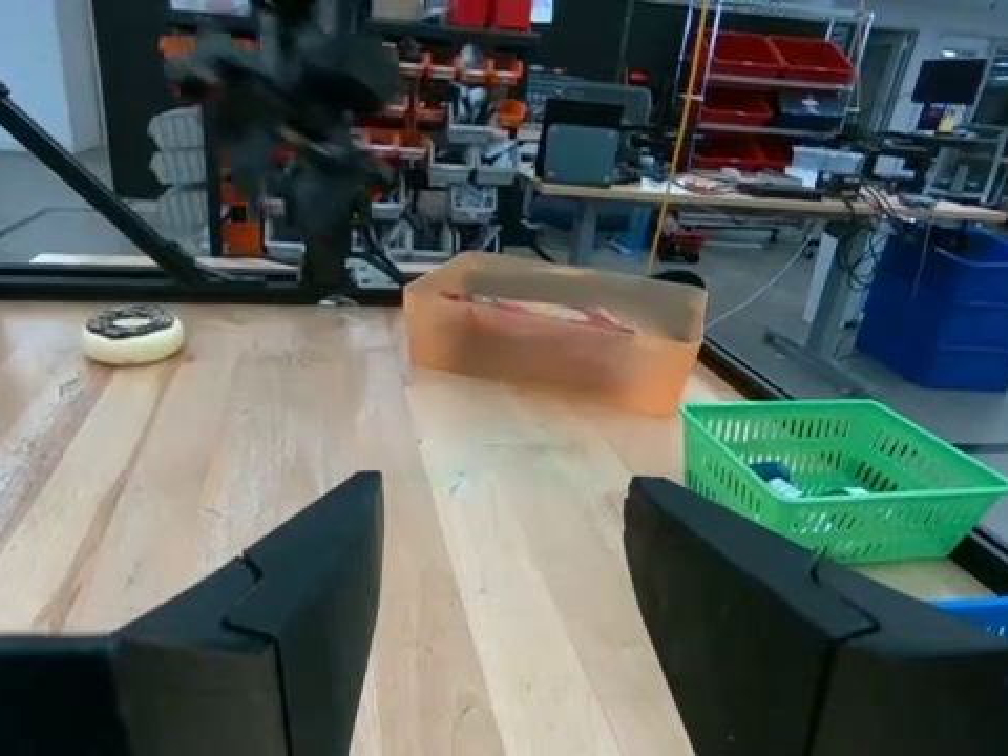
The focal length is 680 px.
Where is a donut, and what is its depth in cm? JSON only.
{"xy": [135, 332], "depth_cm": 58.6}
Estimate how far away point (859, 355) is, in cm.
308.0
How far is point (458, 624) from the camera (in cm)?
33.4
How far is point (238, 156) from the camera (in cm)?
46.3
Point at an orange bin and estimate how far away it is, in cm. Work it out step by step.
Position in the image: (616, 366)
Edges: (406, 297), (697, 355)
Span in the image = sqrt((697 - 406)^2 + (355 - 297)^2) = 297 px
Actual span ≈ 24.7 cm
Distance from the camera = focal length * actual span / span in the image = 680 * 24.7 / 297 = 56.6 cm
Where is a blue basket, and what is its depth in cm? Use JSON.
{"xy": [975, 265], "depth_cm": 253.6}
